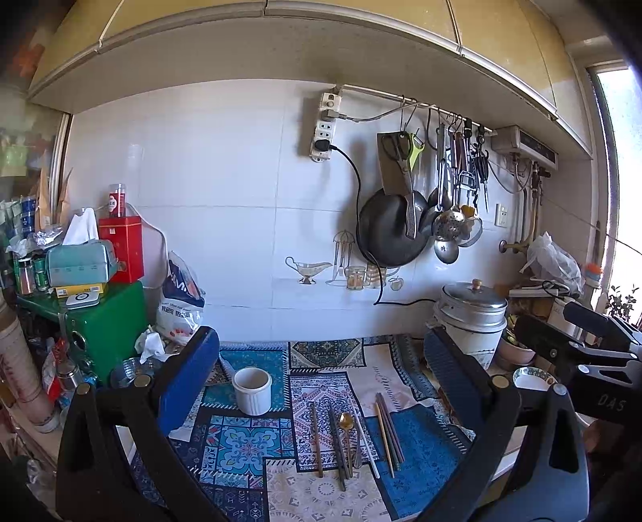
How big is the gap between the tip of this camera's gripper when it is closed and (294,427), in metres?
0.491

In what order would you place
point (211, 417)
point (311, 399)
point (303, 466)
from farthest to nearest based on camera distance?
point (311, 399) > point (211, 417) > point (303, 466)

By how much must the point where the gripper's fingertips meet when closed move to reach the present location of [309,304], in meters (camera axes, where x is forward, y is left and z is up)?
(0.604, 0.035, -0.102)

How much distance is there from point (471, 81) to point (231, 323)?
958 millimetres

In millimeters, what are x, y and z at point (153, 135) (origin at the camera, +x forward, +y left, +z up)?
(548, 509, 374)

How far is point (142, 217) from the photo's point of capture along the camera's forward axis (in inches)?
23.52

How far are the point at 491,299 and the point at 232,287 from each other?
2.518ft

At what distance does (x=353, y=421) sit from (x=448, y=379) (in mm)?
524

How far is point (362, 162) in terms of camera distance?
661 mm

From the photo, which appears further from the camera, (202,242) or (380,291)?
(380,291)

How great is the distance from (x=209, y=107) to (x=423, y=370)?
1047 millimetres

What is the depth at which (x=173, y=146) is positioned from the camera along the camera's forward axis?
571 mm

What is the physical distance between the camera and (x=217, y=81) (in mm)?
543

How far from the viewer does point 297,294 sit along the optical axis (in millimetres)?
723

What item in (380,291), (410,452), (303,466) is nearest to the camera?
(303,466)

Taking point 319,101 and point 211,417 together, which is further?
point 319,101

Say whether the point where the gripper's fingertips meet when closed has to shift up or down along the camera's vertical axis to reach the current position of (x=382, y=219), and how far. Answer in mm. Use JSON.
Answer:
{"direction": "up", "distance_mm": 138}

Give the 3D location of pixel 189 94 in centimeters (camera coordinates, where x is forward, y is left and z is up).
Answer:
(53.8, 39.4, 49.1)

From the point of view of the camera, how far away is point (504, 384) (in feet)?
0.205

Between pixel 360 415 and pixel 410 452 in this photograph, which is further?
pixel 360 415

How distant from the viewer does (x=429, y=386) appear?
61.6 cm

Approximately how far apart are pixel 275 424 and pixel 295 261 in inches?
17.37

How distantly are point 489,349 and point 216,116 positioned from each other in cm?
104.2

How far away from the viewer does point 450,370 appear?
86 millimetres

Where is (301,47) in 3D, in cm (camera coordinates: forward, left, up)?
(39.7, 4.4, 47.1)

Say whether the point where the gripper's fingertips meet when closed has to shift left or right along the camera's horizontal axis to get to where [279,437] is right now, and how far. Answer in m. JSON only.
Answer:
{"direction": "left", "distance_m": 0.092}

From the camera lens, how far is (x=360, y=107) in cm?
61.6
